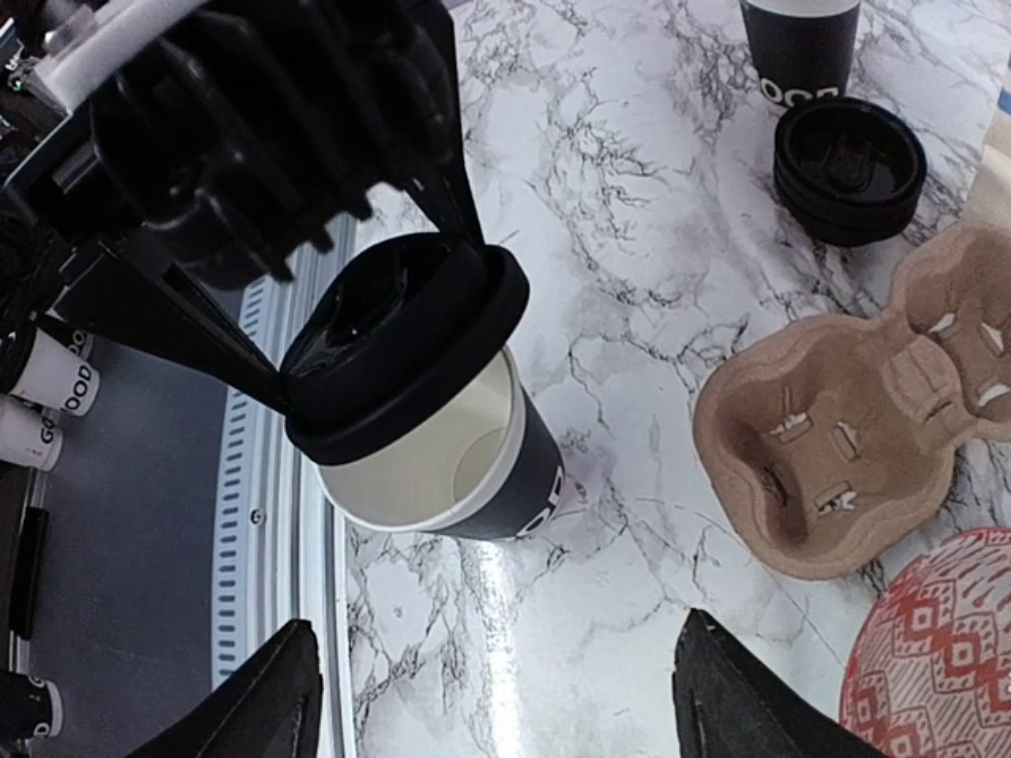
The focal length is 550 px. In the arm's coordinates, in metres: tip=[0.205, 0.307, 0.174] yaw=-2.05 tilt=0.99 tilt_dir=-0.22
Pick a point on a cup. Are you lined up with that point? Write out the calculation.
Cup: at (801, 40)
Where the gripper would land, going straight down: (623, 639)
Offset right in the image ≈ 0.164 m
Offset up in the image ≈ 0.289 m
Image right, in the arm's axes = (cos(yaw), sin(yaw)) = (cos(-2.05), sin(-2.05)) = (-0.461, -0.887)
Image up, in the arm's axes = (-sin(yaw), cos(yaw)) = (0.887, -0.461)
Move = offset right × image right + offset up × image up = 0.164 × (-0.461, -0.887) + 0.289 × (0.887, -0.461) = (0.181, -0.279) m
New position = tip + move = (0.205, 0.307) + (0.181, -0.279) = (0.386, 0.028) m
Distance to move = √(0.181² + (-0.279)²) = 0.333 m
Lined up (within 0.02 m)? 0.333 ≥ 0.02, so no
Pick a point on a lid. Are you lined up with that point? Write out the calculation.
Lid: at (850, 161)
Where the gripper would land, going straight down: (623, 639)
Offset right in the image ≈ 0.170 m
Offset up in the image ≈ 0.224 m
Image right, in the arm's axes = (cos(yaw), sin(yaw)) = (cos(-2.05), sin(-2.05)) = (-0.461, -0.887)
Image up, in the arm's axes = (-sin(yaw), cos(yaw)) = (0.887, -0.461)
Move = offset right × image right + offset up × image up = 0.170 × (-0.461, -0.887) + 0.224 × (0.887, -0.461) = (0.120, -0.254) m
New position = tip + move = (0.205, 0.307) + (0.120, -0.254) = (0.325, 0.053) m
Distance to move = √(0.120² + (-0.254)²) = 0.281 m
Lined up (within 0.02 m)? 0.281 ≥ 0.02, so no
